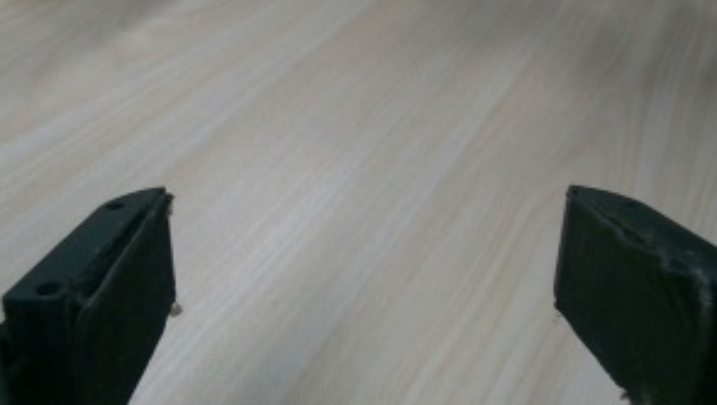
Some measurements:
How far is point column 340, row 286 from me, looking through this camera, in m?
Roughly 0.171 m from the viewpoint.
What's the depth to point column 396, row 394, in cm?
Around 15.5 cm.
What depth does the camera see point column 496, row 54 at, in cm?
It's roughly 26.0 cm from the lens.
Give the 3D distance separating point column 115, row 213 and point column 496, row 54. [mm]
About 218 mm, straight-line.
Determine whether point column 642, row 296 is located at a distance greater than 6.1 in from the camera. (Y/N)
N
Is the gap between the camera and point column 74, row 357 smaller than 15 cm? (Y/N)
Y
